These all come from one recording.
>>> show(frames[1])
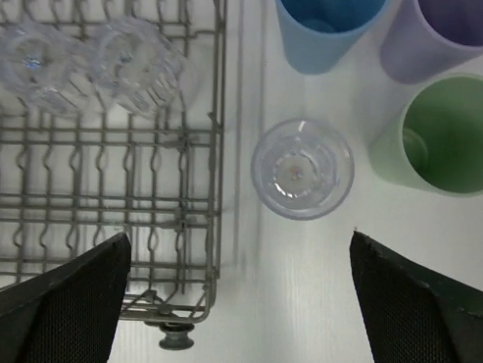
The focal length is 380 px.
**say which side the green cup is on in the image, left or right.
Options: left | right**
right

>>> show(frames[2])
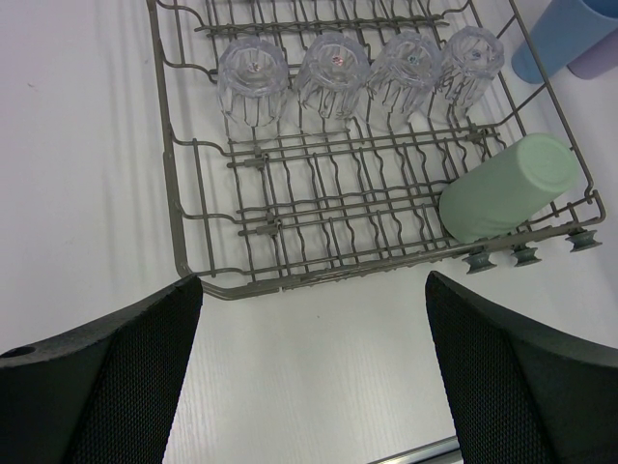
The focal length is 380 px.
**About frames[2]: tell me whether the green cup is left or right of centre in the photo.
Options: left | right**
right

